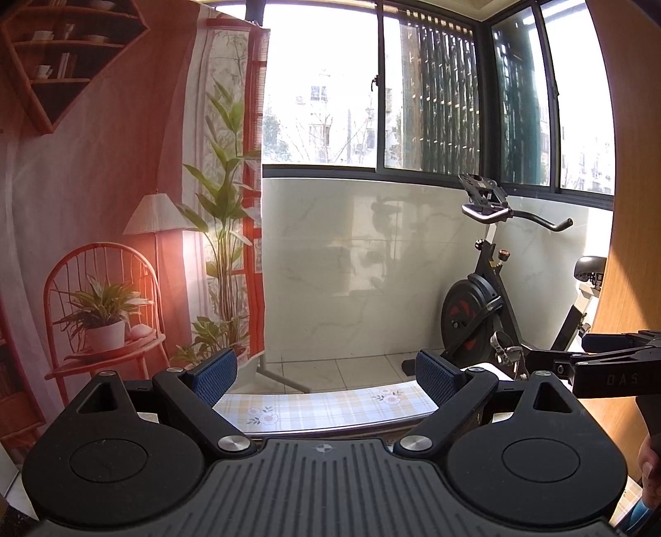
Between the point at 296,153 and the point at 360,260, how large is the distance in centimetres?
67.0

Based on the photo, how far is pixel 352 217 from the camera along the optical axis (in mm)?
1554

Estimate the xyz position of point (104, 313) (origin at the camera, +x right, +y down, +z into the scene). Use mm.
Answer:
(-677, 102, 767)

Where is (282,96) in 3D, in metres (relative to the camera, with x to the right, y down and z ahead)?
(-0.230, -0.988, 1.442)

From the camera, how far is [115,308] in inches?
31.51

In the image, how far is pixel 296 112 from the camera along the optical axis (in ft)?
4.870

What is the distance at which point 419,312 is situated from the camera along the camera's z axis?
1.762 meters

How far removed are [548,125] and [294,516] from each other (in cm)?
186.5

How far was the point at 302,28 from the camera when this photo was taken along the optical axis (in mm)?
1333

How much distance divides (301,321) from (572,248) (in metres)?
1.398

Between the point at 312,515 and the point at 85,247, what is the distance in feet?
3.136

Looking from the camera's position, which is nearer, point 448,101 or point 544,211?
point 544,211

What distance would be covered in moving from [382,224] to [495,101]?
3.943 feet

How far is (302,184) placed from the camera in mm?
1460

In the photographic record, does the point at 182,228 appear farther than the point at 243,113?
No

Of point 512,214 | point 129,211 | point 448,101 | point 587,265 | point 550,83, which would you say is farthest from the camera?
point 448,101

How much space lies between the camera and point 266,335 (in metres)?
1.617

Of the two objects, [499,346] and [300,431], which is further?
[499,346]

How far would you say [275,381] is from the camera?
147.5cm

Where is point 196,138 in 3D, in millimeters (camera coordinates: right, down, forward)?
(-448, -496, 932)

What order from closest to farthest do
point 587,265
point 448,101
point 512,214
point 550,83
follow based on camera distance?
point 587,265, point 512,214, point 550,83, point 448,101

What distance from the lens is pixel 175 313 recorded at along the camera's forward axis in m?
1.002

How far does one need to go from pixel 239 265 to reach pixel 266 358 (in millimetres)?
648
